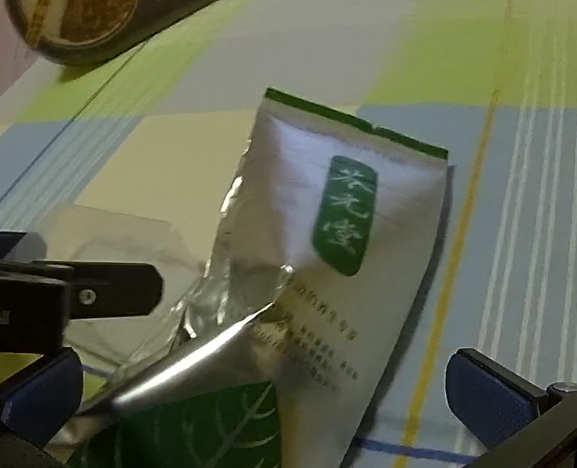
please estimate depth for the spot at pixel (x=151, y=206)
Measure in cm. 28.1 cm.
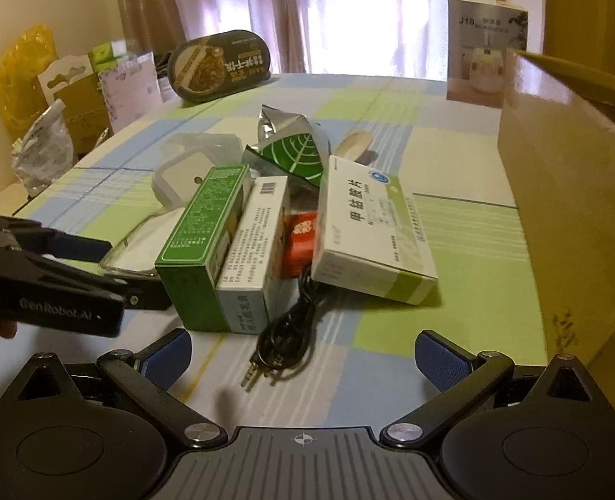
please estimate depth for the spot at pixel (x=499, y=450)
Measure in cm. 4.7 cm.
